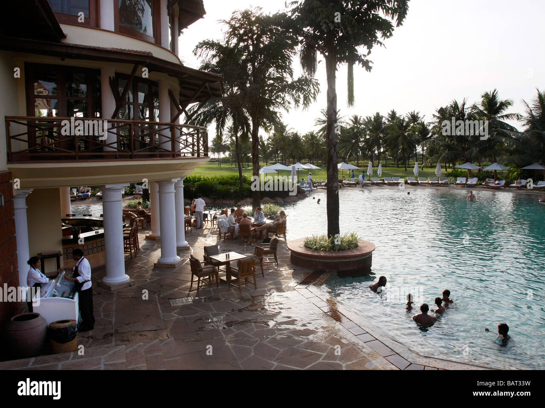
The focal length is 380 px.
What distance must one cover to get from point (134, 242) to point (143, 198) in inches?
515

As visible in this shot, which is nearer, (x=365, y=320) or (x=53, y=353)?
(x=53, y=353)

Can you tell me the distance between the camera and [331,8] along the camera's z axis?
14.0m

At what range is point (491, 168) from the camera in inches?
1781

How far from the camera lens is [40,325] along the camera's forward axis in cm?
755

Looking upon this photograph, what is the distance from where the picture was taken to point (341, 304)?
11.0m

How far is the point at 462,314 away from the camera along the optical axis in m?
10.7

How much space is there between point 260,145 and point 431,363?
3240 centimetres

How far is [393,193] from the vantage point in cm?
4132

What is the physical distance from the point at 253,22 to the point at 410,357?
2014 centimetres

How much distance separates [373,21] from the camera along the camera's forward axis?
14.7 meters

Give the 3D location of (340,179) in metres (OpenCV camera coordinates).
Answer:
(9.14, -3.24, 51.09)

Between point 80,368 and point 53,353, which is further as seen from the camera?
point 53,353

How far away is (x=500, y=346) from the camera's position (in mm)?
8900

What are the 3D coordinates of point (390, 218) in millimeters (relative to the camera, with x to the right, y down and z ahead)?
(8016, 1004, 25796)

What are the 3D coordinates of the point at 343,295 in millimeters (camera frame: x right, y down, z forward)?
(2227, 2865, 11921)

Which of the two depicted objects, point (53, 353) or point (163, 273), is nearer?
point (53, 353)

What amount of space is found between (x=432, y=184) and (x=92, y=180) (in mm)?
46148

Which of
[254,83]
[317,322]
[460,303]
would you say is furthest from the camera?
[254,83]

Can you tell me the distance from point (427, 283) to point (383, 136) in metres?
66.7

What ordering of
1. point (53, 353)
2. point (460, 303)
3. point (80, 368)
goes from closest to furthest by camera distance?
point (80, 368)
point (53, 353)
point (460, 303)

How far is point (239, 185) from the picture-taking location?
118 feet

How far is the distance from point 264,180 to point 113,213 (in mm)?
27719
